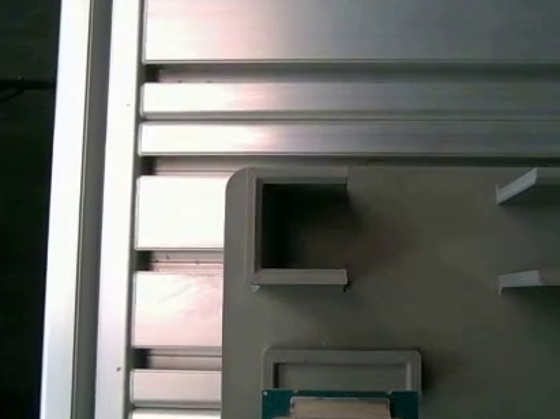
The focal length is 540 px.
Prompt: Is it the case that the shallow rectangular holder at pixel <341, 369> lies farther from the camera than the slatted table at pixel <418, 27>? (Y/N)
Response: N.

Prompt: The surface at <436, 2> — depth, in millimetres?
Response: 230 millimetres.

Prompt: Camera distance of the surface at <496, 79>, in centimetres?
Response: 22.5 centimetres.

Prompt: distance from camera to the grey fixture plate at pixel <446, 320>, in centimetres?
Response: 20.4 centimetres.

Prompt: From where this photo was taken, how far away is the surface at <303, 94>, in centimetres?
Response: 23.0 centimetres.

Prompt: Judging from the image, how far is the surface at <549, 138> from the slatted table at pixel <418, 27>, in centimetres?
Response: 7.1 centimetres.

